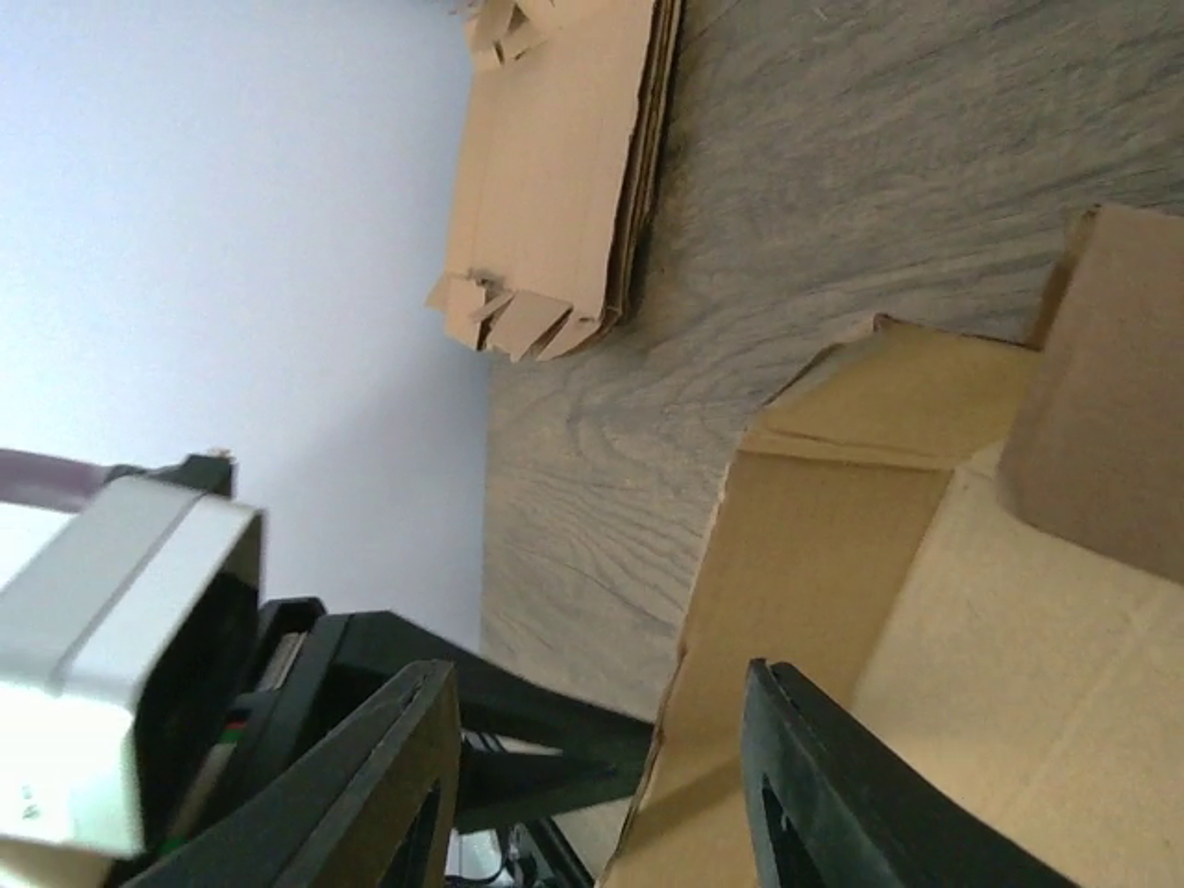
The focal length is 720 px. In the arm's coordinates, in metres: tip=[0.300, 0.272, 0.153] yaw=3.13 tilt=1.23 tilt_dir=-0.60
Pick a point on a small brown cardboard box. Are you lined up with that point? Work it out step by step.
Small brown cardboard box: at (1012, 657)
Spot straight below the gripper: right of the picture
Error right in the picture ≈ -0.046 m
Error up in the picture ≈ -0.011 m
Picture right, in the arm's axes = (cos(yaw), sin(yaw)) = (cos(3.13), sin(3.13)) = (-1.000, 0.012)
Picture up, in the arm's axes = (-sin(yaw), cos(yaw)) = (-0.012, -1.000)
Move = error right · picture right + error up · picture up = -0.046 · (-1.000, 0.012) + (-0.011) · (-0.012, -1.000) = (0.046, 0.010) m
Goal = tip + move = (0.300, 0.272) + (0.046, 0.010) = (0.346, 0.282) m
Distance to move = √(0.046² + 0.010²) = 0.047 m
Lined up (within 0.02 m)? 0.047 ≥ 0.02, so no
